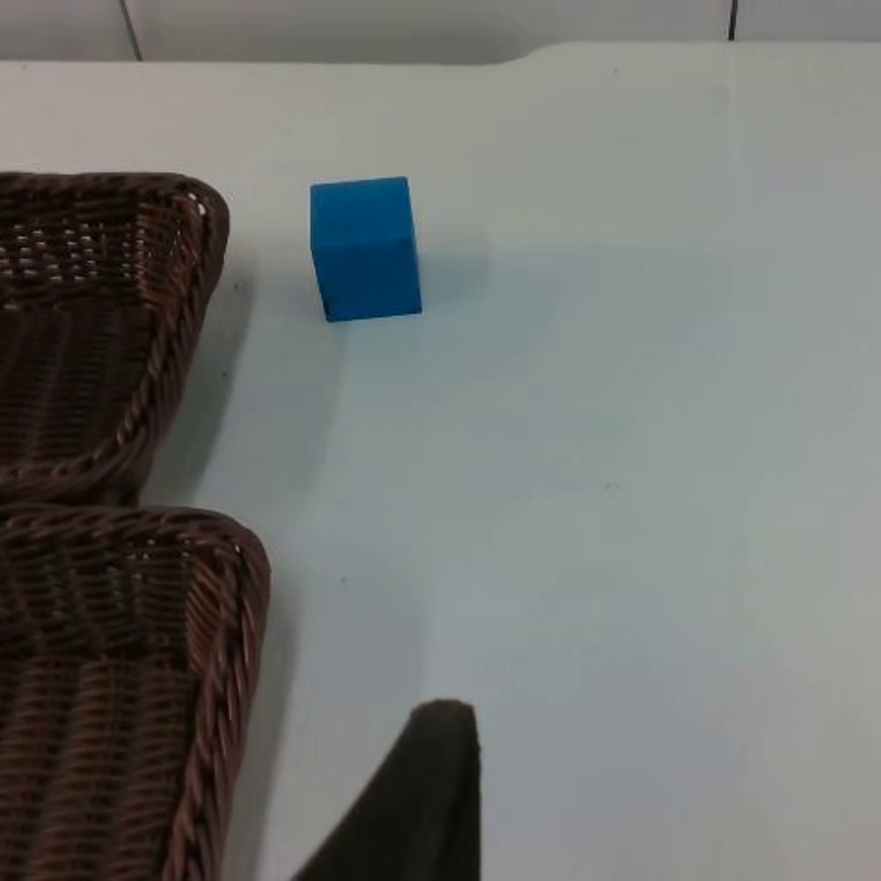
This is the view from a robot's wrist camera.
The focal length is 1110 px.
Input: the blue cube, width
Round it. Reply in plain English.
Output: The blue cube is approximately 5cm in width.
Input: So how far away from us is the blue cube in this picture? Round it. Reply in plain English.
Output: The depth of the blue cube is 54cm.
